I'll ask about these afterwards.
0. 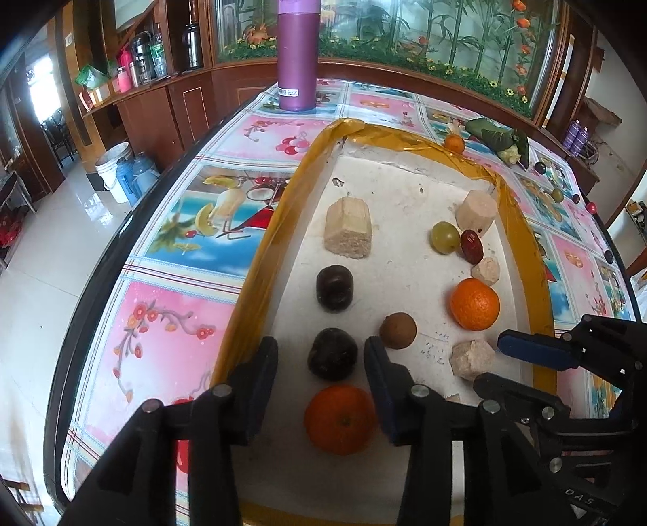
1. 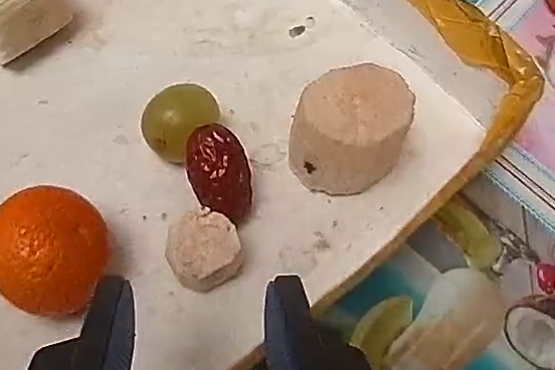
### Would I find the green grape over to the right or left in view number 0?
Right.

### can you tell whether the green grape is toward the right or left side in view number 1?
Left.

